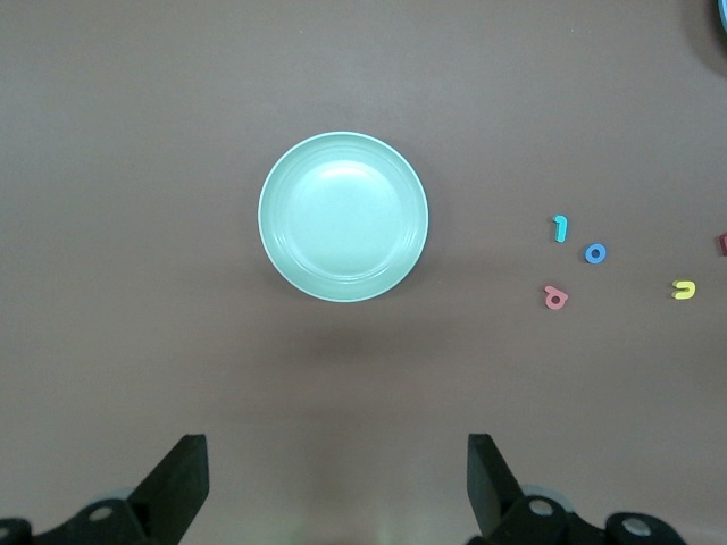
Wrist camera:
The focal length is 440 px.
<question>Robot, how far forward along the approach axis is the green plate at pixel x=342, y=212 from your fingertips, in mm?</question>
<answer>377</answer>
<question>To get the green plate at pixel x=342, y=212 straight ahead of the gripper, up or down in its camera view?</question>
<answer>up</answer>
